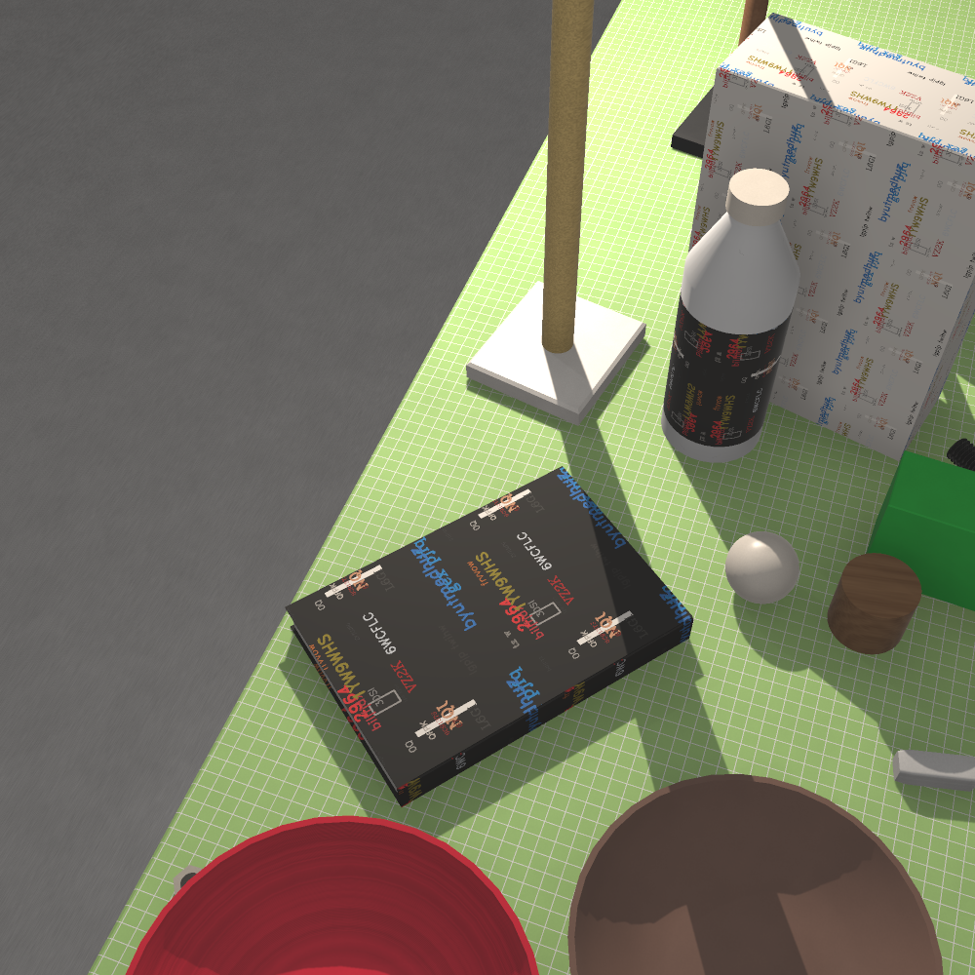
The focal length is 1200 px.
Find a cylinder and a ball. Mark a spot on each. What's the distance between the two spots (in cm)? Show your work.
Cylinder: pixel (874, 603), depth ≈ 62.5 cm
Ball: pixel (761, 567), depth ≈ 64.0 cm
Gap across the image ≈ 5.7 cm
Depth gap = 64.0 − 62.5 = 1.5 cm
Straight-line distance = √(gap across the image² + depth gap²) = √(5.7² + 1.5²) = 5.9 cm
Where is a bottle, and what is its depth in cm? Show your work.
Pixel: (731, 324)
Opposite edges: (679, 301), (787, 328)
Size in pixels = √((787 − 679)² + (328 − 301)²) = 111 px
Real size ≈ 6.0 cm
Depth = focal length × real size ÷ size in pixels = 1200 × 6.0 ÷ 111 = 64.9 cm
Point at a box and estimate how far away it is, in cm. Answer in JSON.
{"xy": [855, 218], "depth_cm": 63.0}
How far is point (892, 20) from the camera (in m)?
1.029
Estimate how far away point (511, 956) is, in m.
0.523
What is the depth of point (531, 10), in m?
2.374
